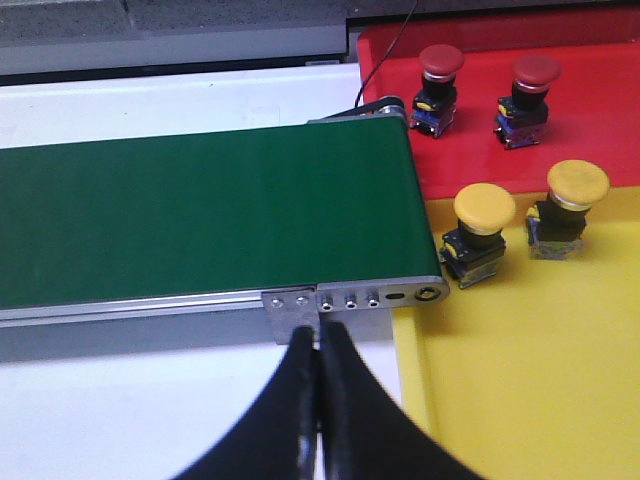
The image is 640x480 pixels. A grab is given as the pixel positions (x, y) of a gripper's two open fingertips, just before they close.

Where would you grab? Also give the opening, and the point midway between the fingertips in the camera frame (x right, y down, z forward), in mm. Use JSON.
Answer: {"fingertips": [[492, 90], [563, 103]], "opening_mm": 58, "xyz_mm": [180, -112, 424]}

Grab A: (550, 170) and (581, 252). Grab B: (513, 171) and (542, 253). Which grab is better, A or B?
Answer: A

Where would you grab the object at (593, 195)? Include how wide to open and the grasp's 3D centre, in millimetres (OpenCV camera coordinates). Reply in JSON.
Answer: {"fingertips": [[522, 193], [609, 225]], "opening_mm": 59, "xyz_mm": [174, -13, 348]}

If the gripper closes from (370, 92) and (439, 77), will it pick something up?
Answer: No

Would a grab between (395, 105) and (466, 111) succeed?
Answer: No

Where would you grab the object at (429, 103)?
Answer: [[404, 85], [472, 89]]

